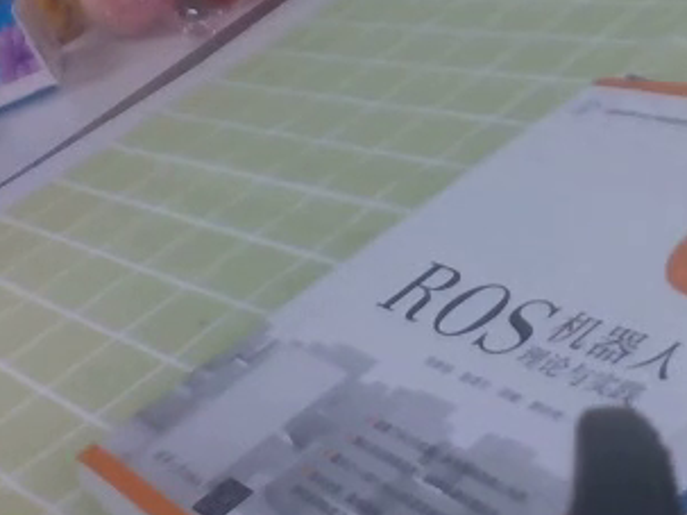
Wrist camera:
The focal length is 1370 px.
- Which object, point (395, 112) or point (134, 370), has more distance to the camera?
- Point (395, 112).
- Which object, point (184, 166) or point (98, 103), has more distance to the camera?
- Point (98, 103).
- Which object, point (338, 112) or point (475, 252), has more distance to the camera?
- Point (338, 112).
